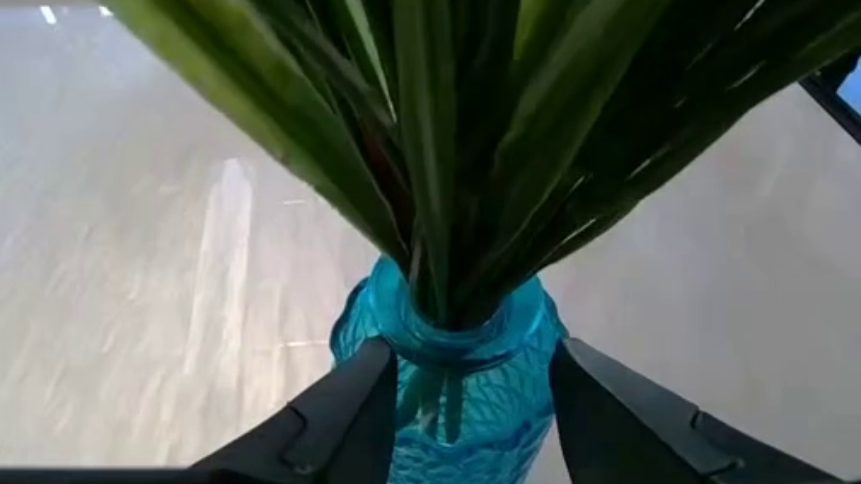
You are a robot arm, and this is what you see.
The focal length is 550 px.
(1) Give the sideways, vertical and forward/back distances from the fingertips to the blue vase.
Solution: 0.2 centimetres left; 0.8 centimetres down; 0.5 centimetres back
